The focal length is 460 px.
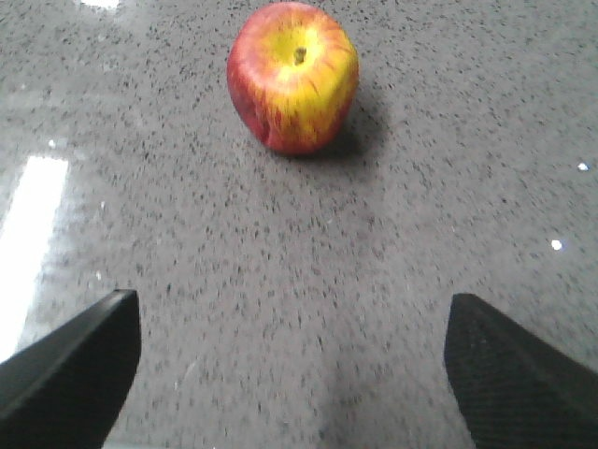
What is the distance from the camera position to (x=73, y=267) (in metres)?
0.25

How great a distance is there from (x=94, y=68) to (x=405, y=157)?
8.07 inches

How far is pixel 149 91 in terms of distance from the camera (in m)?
0.29

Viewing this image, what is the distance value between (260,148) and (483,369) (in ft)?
0.70

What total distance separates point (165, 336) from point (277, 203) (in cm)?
9.6

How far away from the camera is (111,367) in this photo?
98 mm

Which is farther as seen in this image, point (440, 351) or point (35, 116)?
point (35, 116)

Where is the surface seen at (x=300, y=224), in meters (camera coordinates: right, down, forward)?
(0.001, 0.010, 0.273)

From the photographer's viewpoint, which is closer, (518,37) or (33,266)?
(33,266)

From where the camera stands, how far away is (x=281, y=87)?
233 mm

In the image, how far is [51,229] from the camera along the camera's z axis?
25.9 centimetres

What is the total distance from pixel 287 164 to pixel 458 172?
110 millimetres

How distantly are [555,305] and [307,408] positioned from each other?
6.20 inches

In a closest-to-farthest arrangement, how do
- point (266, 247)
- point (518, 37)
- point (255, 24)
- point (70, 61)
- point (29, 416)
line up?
1. point (29, 416)
2. point (255, 24)
3. point (266, 247)
4. point (70, 61)
5. point (518, 37)

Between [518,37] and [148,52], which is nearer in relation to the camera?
[148,52]

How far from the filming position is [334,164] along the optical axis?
28.8 centimetres

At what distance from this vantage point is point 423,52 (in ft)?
1.06

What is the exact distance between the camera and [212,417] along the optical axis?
0.770 ft

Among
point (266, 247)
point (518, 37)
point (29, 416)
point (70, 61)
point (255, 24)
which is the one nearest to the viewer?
point (29, 416)

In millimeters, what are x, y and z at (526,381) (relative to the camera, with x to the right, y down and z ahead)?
(38, 29, 78)

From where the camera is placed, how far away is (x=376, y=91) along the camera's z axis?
310 millimetres

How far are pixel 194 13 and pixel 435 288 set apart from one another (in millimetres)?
238

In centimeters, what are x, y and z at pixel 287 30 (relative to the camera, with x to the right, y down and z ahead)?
(-0.6, -9.2, 24.1)
